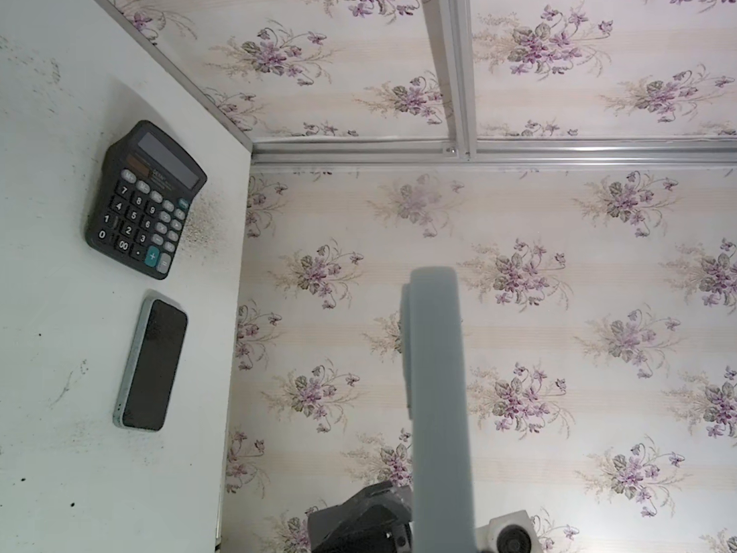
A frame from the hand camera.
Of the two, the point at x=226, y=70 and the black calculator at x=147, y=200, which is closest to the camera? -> the black calculator at x=147, y=200
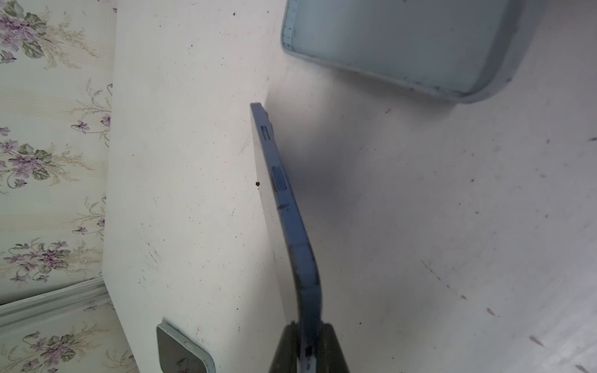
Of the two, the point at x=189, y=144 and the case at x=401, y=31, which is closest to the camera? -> the case at x=401, y=31
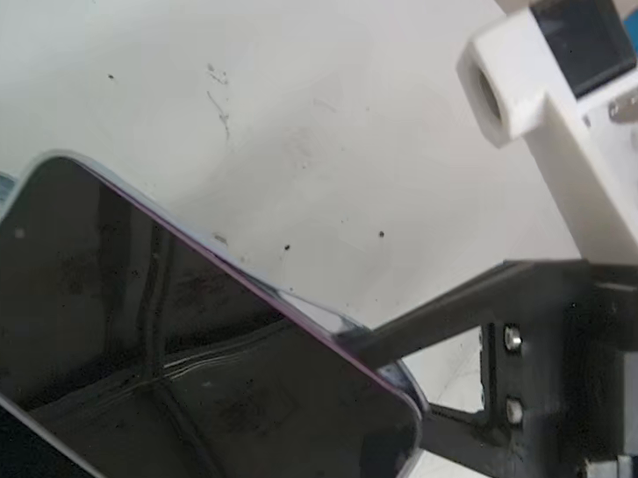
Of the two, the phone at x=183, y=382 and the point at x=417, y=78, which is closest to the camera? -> the phone at x=183, y=382
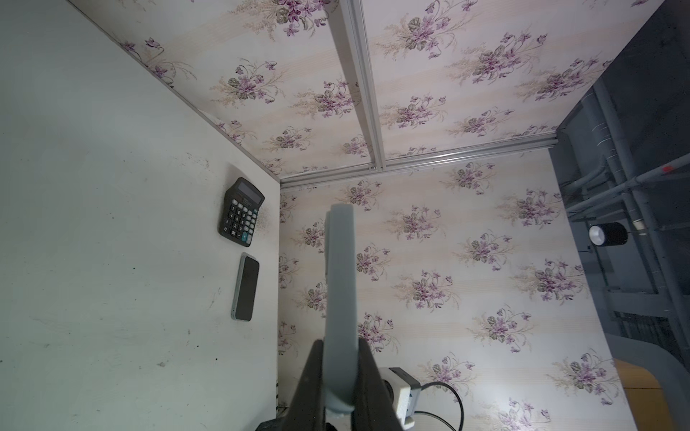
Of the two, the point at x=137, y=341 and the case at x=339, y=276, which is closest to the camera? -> the case at x=339, y=276
